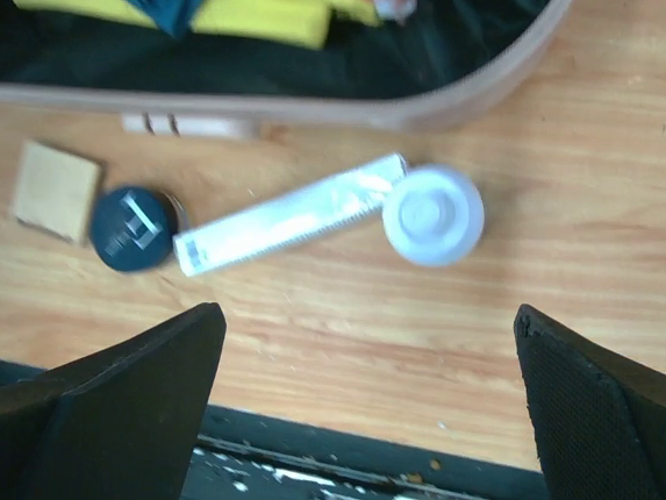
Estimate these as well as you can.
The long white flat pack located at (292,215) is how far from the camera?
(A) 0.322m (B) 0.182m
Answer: (A)
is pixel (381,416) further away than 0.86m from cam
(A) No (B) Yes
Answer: (A)
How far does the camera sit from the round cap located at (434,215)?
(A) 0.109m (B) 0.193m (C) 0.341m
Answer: (B)
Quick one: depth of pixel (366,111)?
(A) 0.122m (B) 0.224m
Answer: (B)
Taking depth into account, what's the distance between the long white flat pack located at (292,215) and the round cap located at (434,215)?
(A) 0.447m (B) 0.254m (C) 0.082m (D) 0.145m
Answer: (D)
